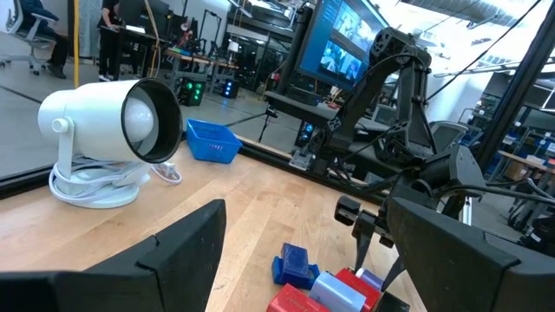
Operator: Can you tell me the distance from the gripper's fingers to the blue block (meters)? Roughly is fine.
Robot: Roughly 0.25 m
